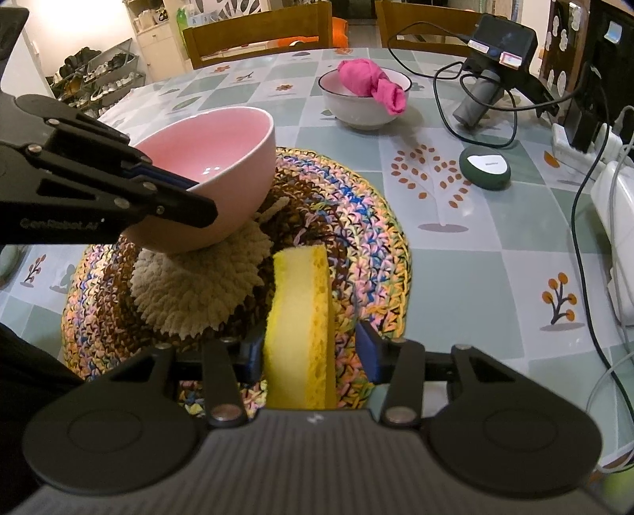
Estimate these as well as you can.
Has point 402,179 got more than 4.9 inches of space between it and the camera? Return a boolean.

true

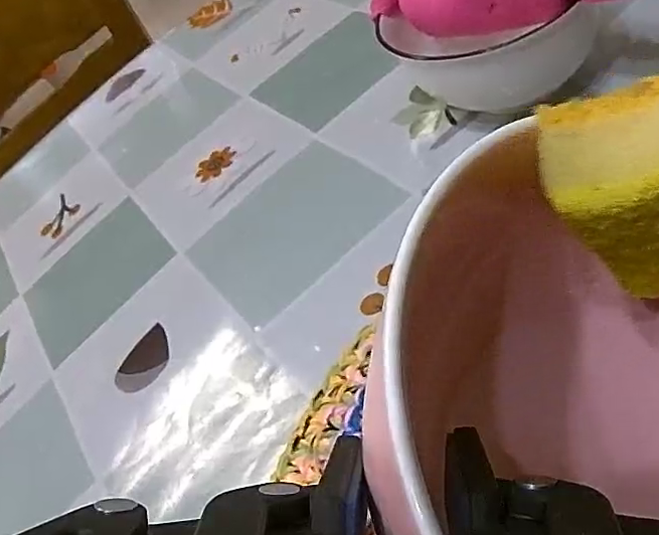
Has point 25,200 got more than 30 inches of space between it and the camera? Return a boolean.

false

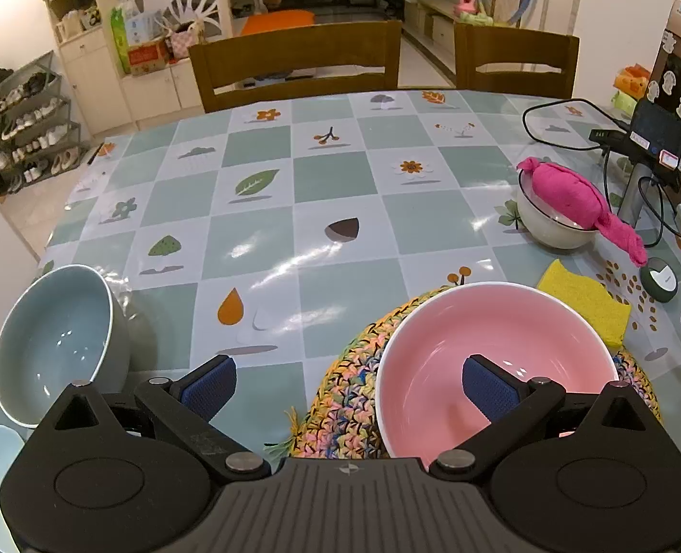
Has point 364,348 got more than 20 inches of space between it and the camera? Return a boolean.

false

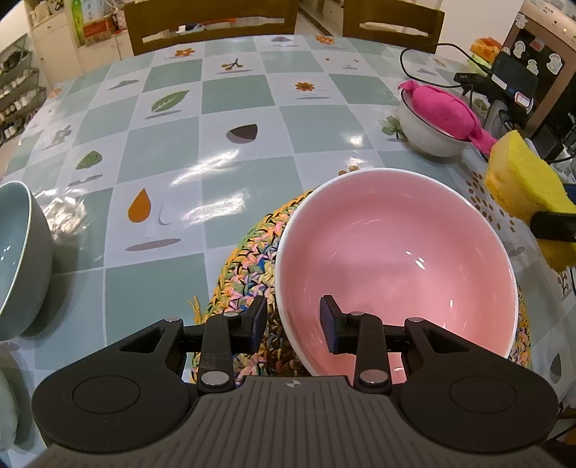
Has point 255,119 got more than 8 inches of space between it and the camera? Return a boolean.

true

